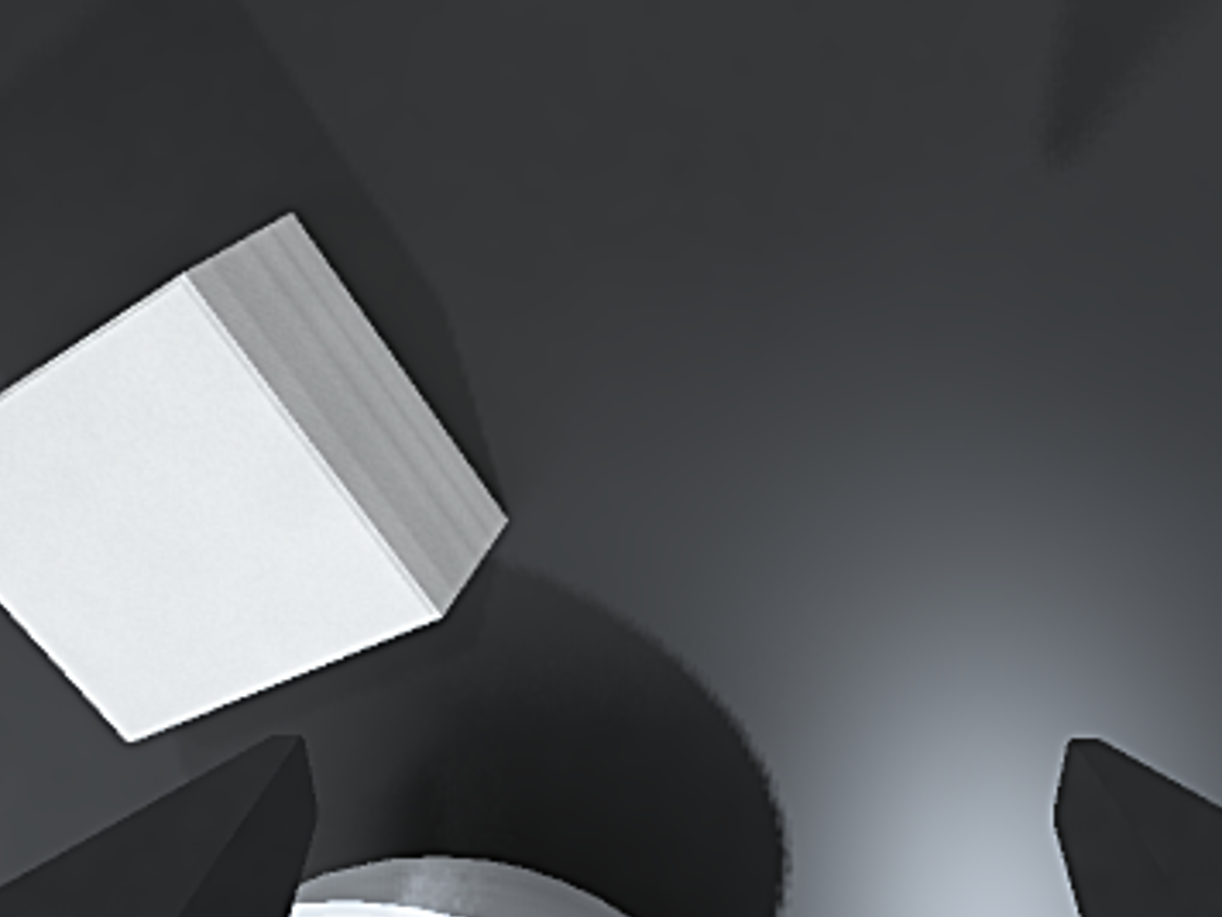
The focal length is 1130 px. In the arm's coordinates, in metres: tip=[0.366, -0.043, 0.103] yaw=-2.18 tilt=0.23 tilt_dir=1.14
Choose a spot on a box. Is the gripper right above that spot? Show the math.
Box: pixel (211, 489)
Spot straight below the gripper: (765, 518)
Offset right in the picture ≈ -0.071 m
Offset up in the picture ≈ 0.011 m
Picture right, in the arm's axes = (cos(yaw), sin(yaw)) = (cos(-2.18), sin(-2.18)) = (-0.572, -0.820)
Picture up, in the arm's axes = (-sin(yaw), cos(yaw)) = (0.820, -0.572)
Move = offset right · picture right + offset up · picture up = -0.071 · (-0.572, -0.820) + 0.011 · (0.820, -0.572) = (0.050, 0.052) m
Goal = tip + move = (0.366, -0.043) + (0.050, 0.052) = (0.416, 0.009) m
Distance to move = √(0.050² + 0.052²) = 0.072 m
Lined up (within 0.02 m)? 0.072 ≥ 0.02, so no
